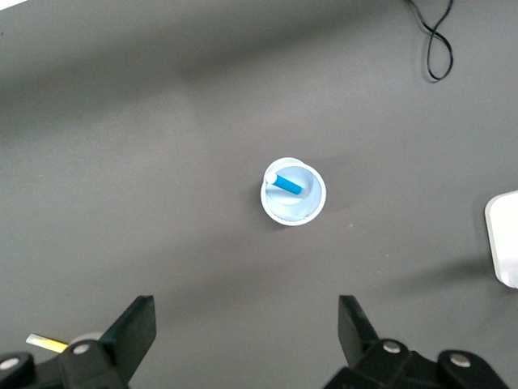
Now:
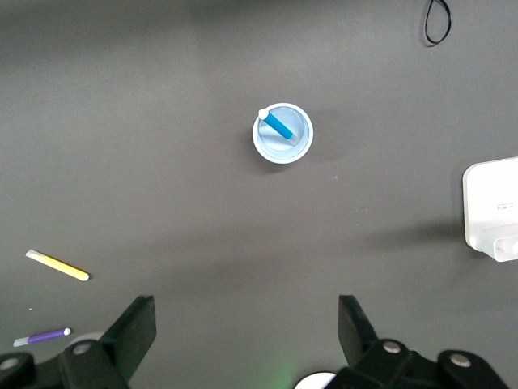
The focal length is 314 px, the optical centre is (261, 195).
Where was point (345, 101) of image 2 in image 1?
[352, 146]
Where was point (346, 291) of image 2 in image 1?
hidden
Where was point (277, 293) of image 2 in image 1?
[301, 352]
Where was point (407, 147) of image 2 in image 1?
[422, 186]
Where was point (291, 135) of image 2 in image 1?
[301, 190]
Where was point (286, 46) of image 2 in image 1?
[284, 97]
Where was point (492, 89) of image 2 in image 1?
[504, 119]
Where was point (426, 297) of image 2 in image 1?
[461, 340]
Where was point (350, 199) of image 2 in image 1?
[368, 246]
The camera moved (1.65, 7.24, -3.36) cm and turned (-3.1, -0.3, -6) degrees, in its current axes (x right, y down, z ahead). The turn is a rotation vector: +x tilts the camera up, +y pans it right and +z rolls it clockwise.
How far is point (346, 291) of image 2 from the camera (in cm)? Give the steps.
In image 1: hidden, so can't triangulate
Depth by eye ≈ 63.4 cm
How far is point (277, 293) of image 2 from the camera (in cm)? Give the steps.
In image 1: (301, 352)
Lens distortion: small
Without the rotation = (301, 352) rotated by (3.1, 0.3, 6) degrees = (286, 335)
Disparity in y = 335 - 293 = 42 px
Pixels from centre = 335 - 195 = 140 px
Depth = (focal length × move down - pixels from centre × move ahead) / disparity = (314 × 7.24 - 140 × (-3.36)) / 42 = (2273.36 - (-470.4)) / 42 = 2743.76 / 42 = 65.3 cm
